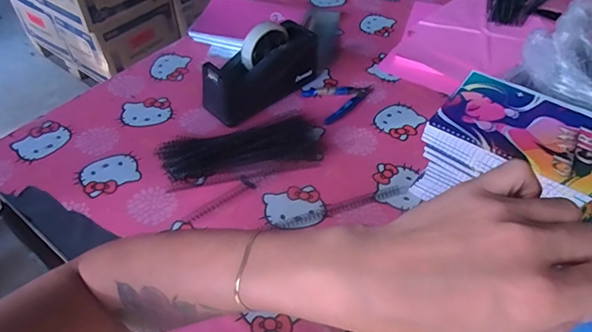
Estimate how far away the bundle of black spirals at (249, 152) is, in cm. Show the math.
Edge pixels: (162, 167), (320, 135)
Actual size ≈ 23.9 cm
Size in pixels = sqrt((320 - 162)^2 + (167 - 135)^2) = 161 px
Focal length ≈ 430 px
Distance = focal length * actual size / size in pixels = 430 * 23.9 / 161 = 63.8 cm
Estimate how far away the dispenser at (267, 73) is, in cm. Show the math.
Edge pixels: (202, 102), (316, 34)
Actual size ≈ 21.6 cm
Size in pixels = sqrt((316 - 202)^2 + (102 - 34)^2) = 133 px
Distance = focal length * actual size / size in pixels = 430 * 21.6 / 133 = 69.8 cm
